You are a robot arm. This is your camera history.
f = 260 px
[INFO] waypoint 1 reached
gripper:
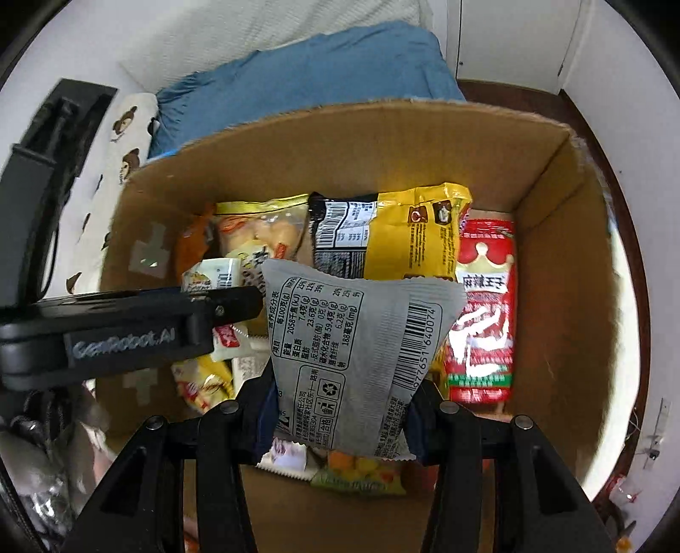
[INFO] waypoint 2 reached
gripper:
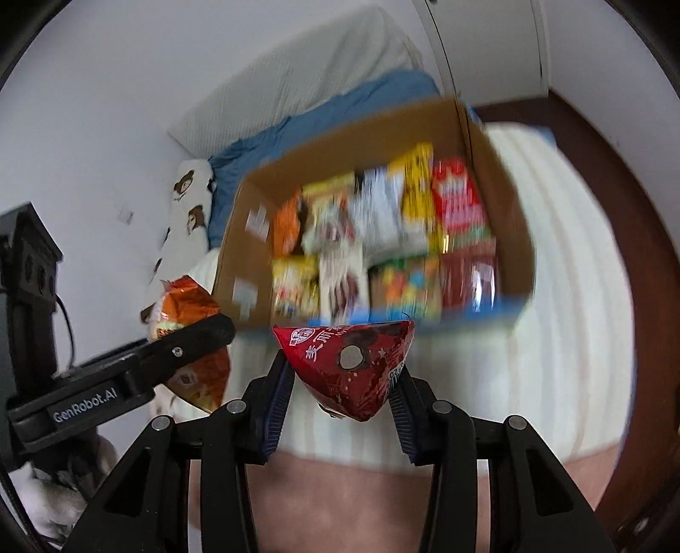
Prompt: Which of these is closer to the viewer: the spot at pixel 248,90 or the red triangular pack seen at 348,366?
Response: the red triangular pack seen at 348,366

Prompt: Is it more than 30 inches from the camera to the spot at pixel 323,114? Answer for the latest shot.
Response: yes

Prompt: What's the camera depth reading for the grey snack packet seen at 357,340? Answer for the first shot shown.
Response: approximately 3.6 inches

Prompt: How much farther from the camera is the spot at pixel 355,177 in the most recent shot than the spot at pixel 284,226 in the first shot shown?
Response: 5.2 inches

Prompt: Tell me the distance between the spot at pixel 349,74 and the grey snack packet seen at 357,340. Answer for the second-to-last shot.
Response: approximately 32.5 inches

